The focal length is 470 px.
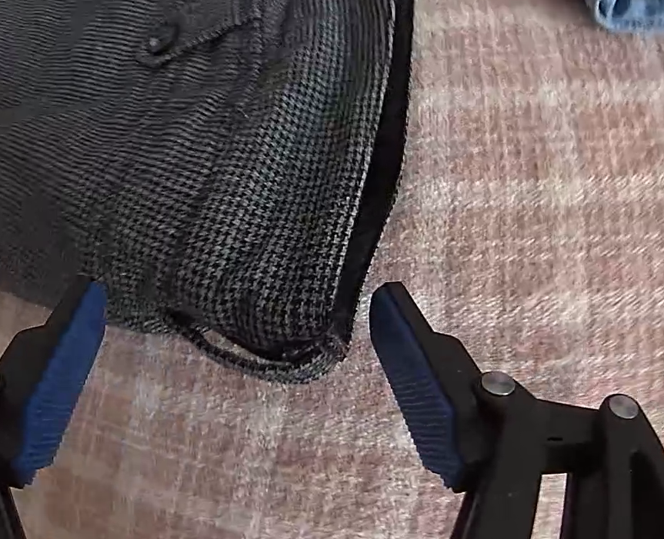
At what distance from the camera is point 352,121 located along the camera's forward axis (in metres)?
0.14

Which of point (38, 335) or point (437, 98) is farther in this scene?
point (437, 98)

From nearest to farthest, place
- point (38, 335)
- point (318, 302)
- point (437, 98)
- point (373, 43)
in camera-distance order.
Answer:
point (38, 335) → point (318, 302) → point (373, 43) → point (437, 98)

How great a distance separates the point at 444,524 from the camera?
0.430 feet

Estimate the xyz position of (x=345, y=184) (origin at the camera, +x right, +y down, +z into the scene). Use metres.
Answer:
(0.004, -0.023, 0.129)

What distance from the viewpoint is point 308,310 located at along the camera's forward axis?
0.391 ft

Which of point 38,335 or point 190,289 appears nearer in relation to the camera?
point 38,335

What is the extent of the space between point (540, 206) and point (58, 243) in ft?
0.56

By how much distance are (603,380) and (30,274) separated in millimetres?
209

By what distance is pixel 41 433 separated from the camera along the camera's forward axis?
69 millimetres

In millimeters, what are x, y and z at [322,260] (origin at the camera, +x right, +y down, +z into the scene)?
(-2, -2, 123)

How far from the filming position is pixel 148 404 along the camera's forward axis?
164mm

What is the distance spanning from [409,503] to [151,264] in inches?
4.28

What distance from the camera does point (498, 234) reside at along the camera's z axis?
0.15 meters

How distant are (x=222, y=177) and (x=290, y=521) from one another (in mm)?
114

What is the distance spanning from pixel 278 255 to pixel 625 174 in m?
0.12

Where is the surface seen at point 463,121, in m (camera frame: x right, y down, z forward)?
(0.049, -0.051, 0.162)

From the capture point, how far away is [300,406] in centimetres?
15.2

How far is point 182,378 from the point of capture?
0.16 metres

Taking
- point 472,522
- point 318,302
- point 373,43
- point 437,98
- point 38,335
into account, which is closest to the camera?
point 472,522

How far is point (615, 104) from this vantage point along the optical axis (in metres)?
0.15

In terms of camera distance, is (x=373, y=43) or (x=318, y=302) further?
(x=373, y=43)

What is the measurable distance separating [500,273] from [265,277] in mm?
76
